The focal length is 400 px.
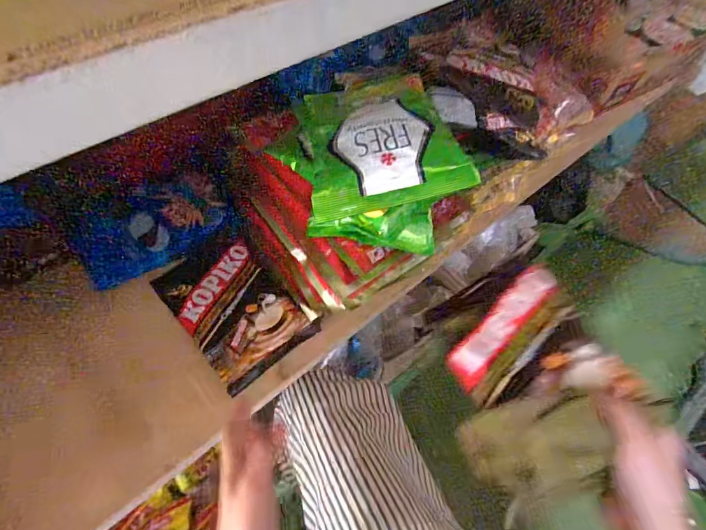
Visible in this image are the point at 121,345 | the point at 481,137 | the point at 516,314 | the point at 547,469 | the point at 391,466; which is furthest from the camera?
the point at 121,345

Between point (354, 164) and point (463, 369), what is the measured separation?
0.740 ft

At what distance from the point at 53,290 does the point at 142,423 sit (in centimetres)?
23.0

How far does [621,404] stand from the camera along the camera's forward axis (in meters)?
0.31

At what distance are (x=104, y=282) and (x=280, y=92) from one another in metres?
0.38

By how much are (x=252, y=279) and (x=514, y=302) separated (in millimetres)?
327

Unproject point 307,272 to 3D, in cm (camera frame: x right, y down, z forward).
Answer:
(-5.5, 0.9, 48.7)

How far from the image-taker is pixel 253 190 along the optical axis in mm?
586

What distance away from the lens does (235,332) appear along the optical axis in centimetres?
50.3

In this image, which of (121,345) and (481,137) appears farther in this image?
(121,345)

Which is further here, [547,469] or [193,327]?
[193,327]

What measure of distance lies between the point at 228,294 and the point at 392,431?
0.30 metres

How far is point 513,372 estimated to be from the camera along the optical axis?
1.233 feet

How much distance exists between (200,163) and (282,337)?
28.1 cm

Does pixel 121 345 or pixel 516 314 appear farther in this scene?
pixel 121 345

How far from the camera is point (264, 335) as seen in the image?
1.631ft

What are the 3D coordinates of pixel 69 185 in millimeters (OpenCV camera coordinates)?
(-358, -100, 499)

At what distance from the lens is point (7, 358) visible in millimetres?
485

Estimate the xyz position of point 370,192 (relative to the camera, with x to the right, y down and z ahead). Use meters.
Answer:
(0.015, -0.063, 0.346)

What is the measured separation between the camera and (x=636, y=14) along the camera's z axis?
2.470 feet

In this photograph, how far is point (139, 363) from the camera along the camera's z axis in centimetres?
61.6

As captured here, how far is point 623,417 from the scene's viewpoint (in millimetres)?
308

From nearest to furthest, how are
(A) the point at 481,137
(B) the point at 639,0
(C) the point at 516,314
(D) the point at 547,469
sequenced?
(D) the point at 547,469 → (C) the point at 516,314 → (A) the point at 481,137 → (B) the point at 639,0
